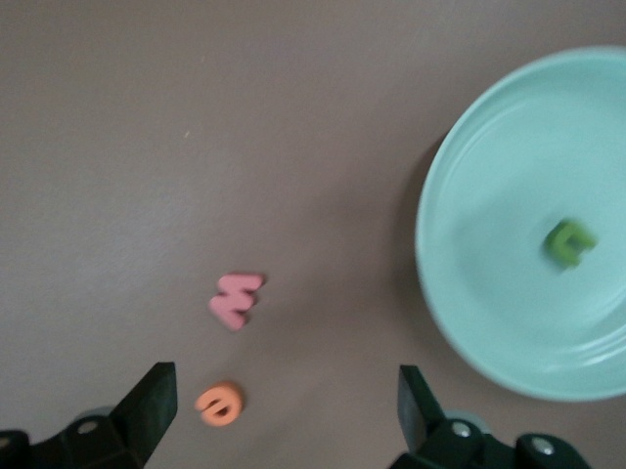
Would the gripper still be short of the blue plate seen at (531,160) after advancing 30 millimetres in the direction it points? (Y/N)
Y
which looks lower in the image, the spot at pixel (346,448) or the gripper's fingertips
In the image, the spot at pixel (346,448) appears lower than the gripper's fingertips.
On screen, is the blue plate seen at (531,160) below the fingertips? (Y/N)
N.
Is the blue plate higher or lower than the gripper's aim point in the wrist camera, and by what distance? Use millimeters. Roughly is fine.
97 millimetres up relative to the gripper axis.
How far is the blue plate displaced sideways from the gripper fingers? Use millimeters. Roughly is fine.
Maybe 143 millimetres right.
